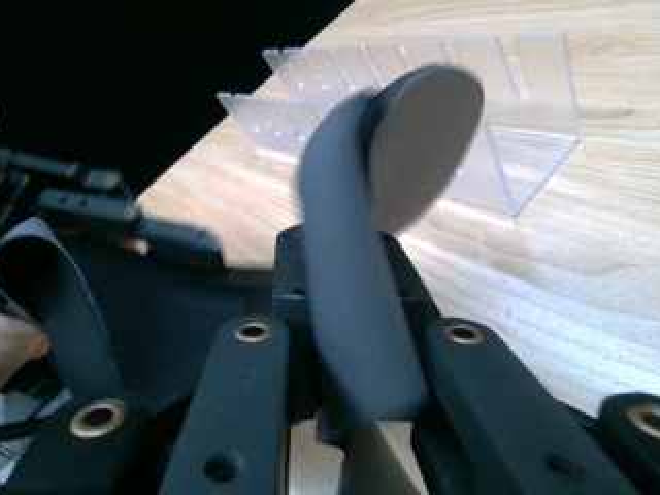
Which is farther out, point (83, 405) or point (298, 147)?
Answer: point (298, 147)
Which is farther out, point (320, 73) or point (357, 271)?
Answer: point (320, 73)
Which is farther out, point (380, 436) or point (644, 221)?
Answer: point (644, 221)
distance from point (320, 73) to point (357, 271)?
Answer: 358 millimeters
what is distance of point (465, 368) to the camera
Answer: 68 millimeters
How far apart are point (298, 147) and point (644, 221) in real space, point to point?
Answer: 255 millimeters
